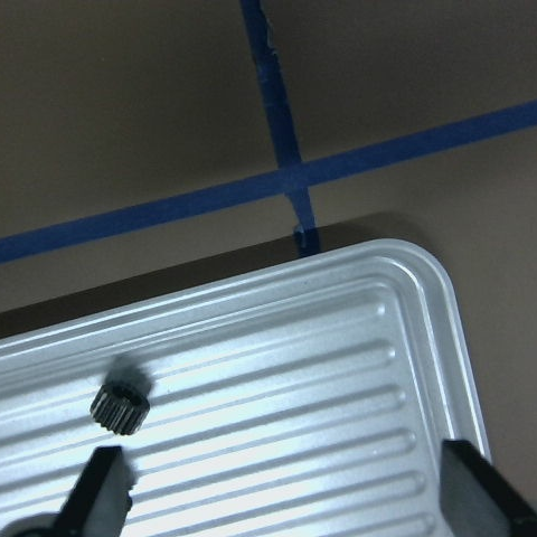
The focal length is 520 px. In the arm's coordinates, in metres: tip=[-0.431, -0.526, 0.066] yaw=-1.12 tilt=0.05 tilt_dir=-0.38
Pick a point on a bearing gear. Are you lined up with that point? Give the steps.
Bearing gear: pixel (121, 407)
Where the gripper would land: (264, 394)
Error right in the image: about -0.059 m
Error up in the image: about 0.001 m
Image right, in the arm's axes = (cos(yaw), sin(yaw)) = (cos(-1.12), sin(-1.12)) = (0.436, -0.900)
Image up, in the arm's axes = (-sin(yaw), cos(yaw)) = (0.900, 0.436)
Move = error right * image right + error up * image up = -0.059 * (0.436, -0.900) + 0.001 * (0.900, 0.436) = (-0.025, 0.054) m
New position = tip + move = (-0.431, -0.526) + (-0.025, 0.054) = (-0.456, -0.472) m
Length of the move = sqrt((-0.025)^2 + 0.054^2) = 0.060 m
Lined up (within 0.02 m)? 0.060 >= 0.02, so no
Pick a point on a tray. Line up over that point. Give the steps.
Tray: pixel (429, 292)
Where the gripper would land: (264, 394)
Error right in the image: about 0.068 m
Error up in the image: about 0.042 m
Image right, in the arm's axes = (cos(yaw), sin(yaw)) = (cos(-1.12), sin(-1.12)) = (0.436, -0.900)
Image up, in the arm's axes = (-sin(yaw), cos(yaw)) = (0.900, 0.436)
Move = error right * image right + error up * image up = 0.068 * (0.436, -0.900) + 0.042 * (0.900, 0.436) = (0.067, -0.043) m
New position = tip + move = (-0.431, -0.526) + (0.067, -0.043) = (-0.364, -0.569) m
Length of the move = sqrt(0.067^2 + (-0.043)^2) = 0.080 m
Lined up to begin with (within 0.02 m)? 0.080 >= 0.02, so no
